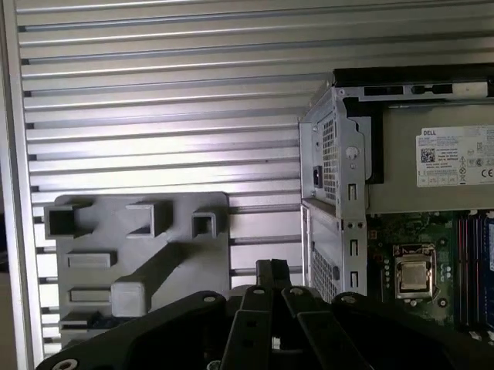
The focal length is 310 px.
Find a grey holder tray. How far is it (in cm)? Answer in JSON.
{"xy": [134, 253], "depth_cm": 37.8}
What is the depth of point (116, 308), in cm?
24.1
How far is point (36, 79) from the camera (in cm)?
37.7
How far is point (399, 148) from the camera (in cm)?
21.9
